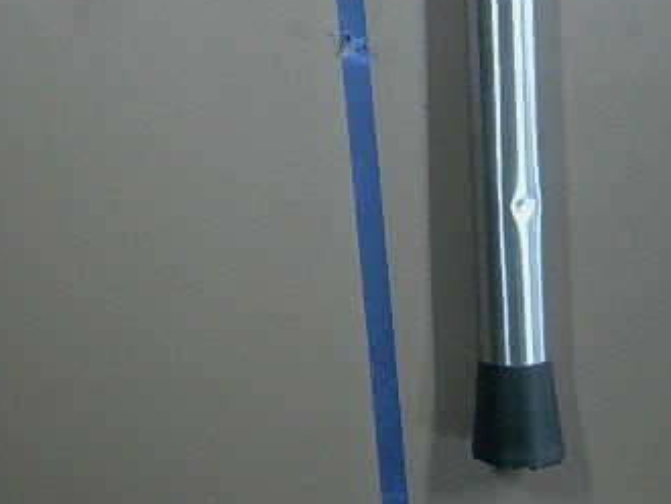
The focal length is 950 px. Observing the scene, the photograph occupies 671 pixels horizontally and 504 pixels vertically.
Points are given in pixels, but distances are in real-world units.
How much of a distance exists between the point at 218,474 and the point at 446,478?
0.083m

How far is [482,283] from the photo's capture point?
0.337 m

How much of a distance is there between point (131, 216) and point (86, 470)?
0.093 meters

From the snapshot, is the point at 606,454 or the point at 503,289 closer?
the point at 503,289

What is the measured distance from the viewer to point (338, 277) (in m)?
0.344

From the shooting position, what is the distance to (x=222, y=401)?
1.133 feet

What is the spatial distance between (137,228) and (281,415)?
3.37 inches

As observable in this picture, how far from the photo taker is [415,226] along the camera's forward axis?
344mm

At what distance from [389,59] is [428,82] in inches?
0.63

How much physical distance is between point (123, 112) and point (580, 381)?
19.3 centimetres

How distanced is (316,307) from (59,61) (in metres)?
0.126

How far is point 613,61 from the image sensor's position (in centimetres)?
34.3

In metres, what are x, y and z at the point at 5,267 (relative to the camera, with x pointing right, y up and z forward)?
(-0.117, -0.006, 0.331)

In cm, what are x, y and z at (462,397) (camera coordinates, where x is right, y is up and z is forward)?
(4.6, -5.3, 35.5)

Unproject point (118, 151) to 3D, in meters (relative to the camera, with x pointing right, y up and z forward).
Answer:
(-0.077, 0.035, 0.329)

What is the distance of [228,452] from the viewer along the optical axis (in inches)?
13.71

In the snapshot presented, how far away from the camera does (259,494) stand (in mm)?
352

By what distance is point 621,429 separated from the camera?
1.189 feet

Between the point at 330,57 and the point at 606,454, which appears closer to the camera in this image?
the point at 330,57

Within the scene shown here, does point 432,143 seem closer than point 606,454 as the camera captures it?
Yes

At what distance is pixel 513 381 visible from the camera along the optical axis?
33.2cm
